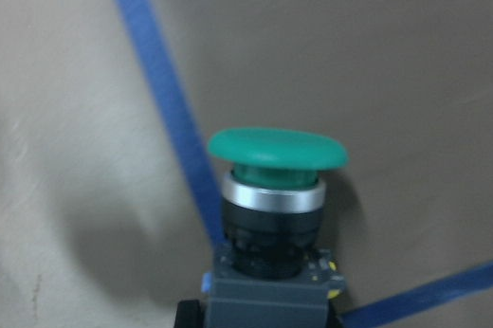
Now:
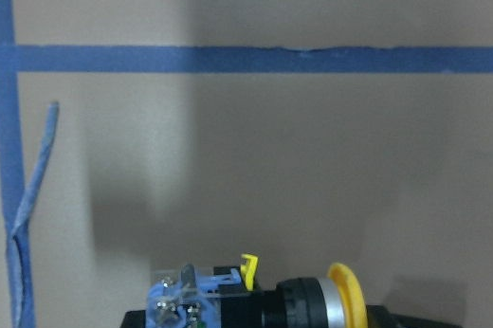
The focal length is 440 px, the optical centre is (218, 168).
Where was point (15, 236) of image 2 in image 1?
out of view
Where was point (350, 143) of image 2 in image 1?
out of view
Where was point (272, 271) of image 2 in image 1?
out of view
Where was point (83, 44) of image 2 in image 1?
out of view
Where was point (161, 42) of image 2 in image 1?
out of view
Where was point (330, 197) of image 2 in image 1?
out of view
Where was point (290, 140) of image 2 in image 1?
out of view
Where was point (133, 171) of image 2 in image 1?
out of view
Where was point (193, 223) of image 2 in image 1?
out of view
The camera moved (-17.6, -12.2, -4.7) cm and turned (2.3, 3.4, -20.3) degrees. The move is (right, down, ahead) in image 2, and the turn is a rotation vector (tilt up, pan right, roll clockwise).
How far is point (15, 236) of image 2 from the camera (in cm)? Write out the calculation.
In image 1: out of view, so can't triangulate
Depth by eye ≈ 18.2 cm
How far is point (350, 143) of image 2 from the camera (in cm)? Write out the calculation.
In image 1: out of view, so can't triangulate
Depth by eye ≈ 17.8 cm
